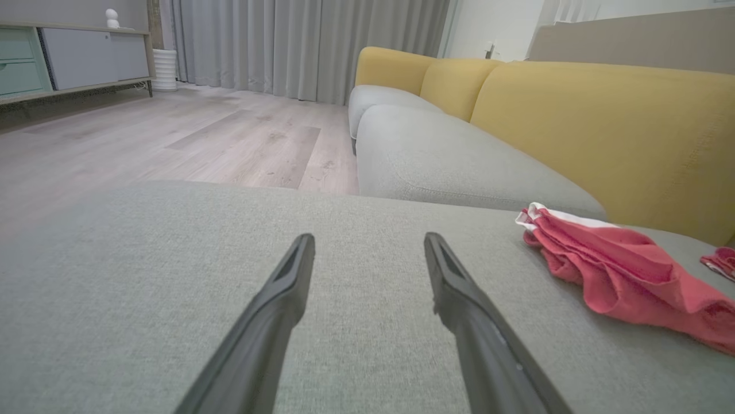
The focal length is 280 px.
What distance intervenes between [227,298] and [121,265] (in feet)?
0.329

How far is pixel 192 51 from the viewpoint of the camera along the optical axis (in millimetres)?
3062

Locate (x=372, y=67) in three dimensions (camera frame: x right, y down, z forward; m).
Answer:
(0.048, -1.393, 2.561)

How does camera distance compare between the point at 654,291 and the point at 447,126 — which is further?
the point at 447,126

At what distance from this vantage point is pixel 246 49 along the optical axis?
123.13 inches

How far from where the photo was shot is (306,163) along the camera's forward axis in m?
1.540

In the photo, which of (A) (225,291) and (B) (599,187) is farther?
(B) (599,187)

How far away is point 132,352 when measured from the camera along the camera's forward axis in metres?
0.160

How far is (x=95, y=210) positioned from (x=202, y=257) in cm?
16.8

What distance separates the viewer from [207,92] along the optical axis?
9.507ft

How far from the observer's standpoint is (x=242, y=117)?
2202 mm

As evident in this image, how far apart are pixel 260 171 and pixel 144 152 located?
1.861 feet

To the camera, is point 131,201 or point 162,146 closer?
point 131,201

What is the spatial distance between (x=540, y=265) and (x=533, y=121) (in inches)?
38.45

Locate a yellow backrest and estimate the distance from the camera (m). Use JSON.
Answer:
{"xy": [603, 121], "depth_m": 0.759}

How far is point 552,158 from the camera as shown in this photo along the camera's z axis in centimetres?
92.9

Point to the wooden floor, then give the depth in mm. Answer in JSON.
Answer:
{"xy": [229, 132], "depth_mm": 1804}

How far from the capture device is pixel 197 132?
169.5 cm

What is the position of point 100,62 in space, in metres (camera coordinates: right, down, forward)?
(-1.730, -1.020, 1.725)
